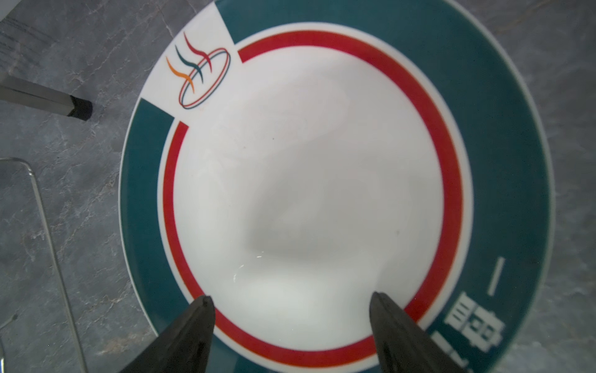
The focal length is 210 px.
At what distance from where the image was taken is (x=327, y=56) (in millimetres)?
103

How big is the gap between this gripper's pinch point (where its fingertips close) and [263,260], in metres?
0.029

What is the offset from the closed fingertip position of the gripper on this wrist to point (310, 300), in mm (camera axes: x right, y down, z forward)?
(11, 5, 12)

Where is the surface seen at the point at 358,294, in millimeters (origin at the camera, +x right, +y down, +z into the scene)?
(33, 49, 100)

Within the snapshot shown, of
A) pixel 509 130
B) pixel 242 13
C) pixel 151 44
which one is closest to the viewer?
pixel 509 130

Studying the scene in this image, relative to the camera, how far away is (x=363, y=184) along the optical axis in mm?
102

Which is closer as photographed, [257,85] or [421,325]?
[421,325]

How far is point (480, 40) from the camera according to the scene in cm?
7.6

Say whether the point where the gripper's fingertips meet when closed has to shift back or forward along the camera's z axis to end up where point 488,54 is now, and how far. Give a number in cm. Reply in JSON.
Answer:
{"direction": "back", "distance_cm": 1.8}

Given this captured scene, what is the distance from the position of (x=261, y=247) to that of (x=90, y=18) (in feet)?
0.766

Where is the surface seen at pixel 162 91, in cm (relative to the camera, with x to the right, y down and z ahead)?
(-7.8, -5.4, 12.7)

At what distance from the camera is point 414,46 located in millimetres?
86

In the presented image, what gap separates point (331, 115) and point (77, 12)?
24.7 cm

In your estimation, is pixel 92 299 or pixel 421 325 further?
pixel 92 299

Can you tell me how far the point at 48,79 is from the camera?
7.62 inches

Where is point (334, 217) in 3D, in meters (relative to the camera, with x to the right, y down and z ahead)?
(0.022, 0.015, 0.106)

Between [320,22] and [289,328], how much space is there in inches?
5.67

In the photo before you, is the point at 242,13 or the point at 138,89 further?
the point at 138,89

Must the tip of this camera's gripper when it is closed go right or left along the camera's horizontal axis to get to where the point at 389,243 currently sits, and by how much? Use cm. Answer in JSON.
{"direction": "right", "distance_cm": 4.7}

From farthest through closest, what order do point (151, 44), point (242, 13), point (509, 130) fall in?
point (151, 44) > point (242, 13) > point (509, 130)

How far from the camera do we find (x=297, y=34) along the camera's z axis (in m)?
0.105

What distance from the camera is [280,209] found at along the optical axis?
0.376ft

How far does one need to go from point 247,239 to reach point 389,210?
3.02 inches

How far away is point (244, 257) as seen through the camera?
120 mm

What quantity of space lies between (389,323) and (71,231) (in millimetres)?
250

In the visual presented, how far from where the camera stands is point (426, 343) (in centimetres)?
6.3
